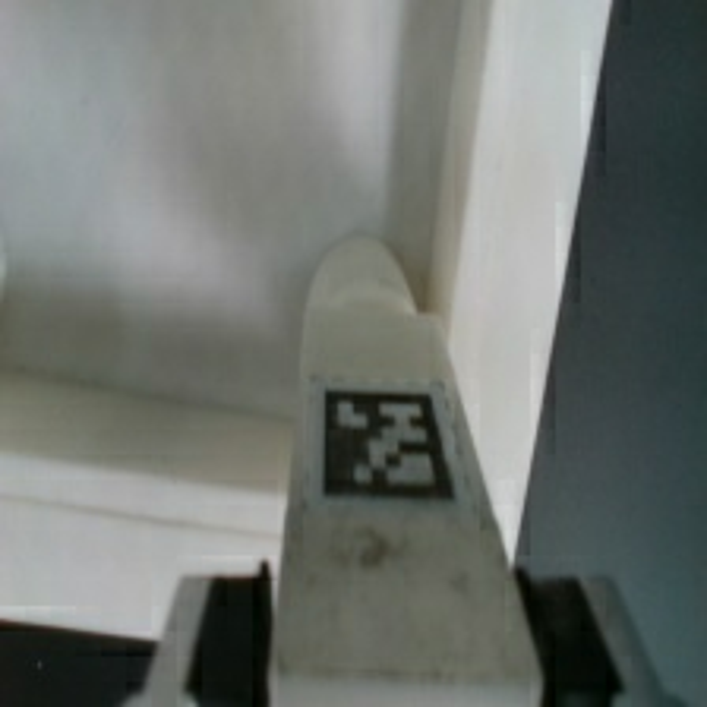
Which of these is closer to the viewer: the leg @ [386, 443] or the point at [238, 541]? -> The leg @ [386, 443].
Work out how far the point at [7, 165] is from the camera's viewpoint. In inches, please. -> Approximately 5.3 inches.
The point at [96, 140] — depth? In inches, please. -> Approximately 5.3 inches.
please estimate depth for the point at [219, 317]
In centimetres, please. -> Approximately 14.6 centimetres.
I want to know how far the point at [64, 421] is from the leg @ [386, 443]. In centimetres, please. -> Approximately 9.9 centimetres.
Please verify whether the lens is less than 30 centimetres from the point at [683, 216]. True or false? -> True.
